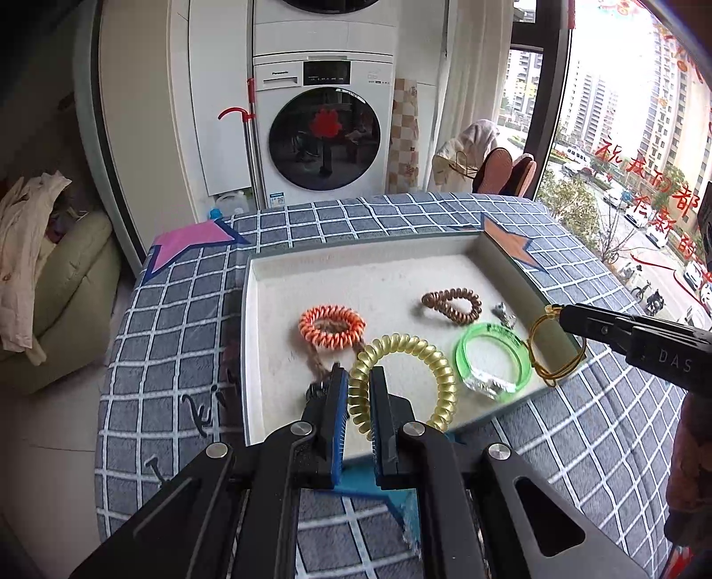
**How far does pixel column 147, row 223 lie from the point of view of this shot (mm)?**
748 mm

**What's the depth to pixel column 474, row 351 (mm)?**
235 mm

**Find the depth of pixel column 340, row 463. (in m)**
0.071 m

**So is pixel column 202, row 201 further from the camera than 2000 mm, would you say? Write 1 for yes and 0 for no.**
0

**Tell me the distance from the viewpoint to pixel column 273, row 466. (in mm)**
61 mm

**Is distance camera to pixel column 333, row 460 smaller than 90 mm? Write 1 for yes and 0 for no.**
1

